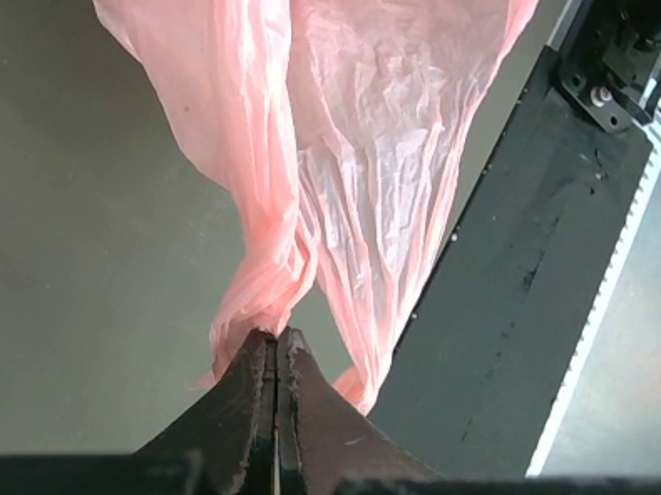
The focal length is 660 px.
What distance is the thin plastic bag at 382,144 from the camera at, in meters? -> 0.192 m
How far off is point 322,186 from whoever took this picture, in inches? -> 7.0 in
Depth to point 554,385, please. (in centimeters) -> 41.0 cm
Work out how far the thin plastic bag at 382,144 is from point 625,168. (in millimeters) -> 327 mm
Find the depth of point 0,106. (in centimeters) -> 26.0 cm
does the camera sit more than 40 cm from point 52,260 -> no
